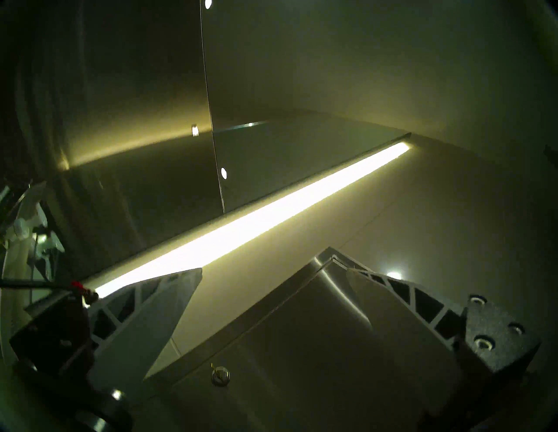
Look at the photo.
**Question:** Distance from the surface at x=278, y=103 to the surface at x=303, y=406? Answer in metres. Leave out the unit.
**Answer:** 2.183

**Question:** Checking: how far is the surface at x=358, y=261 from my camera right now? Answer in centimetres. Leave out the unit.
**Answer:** 37.9

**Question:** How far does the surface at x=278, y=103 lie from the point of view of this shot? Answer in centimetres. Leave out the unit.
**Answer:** 197.8

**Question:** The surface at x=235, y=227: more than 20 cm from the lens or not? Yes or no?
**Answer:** Yes

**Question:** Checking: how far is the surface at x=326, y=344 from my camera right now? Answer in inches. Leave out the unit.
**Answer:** 10.0

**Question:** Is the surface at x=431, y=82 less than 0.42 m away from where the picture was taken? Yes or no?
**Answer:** No

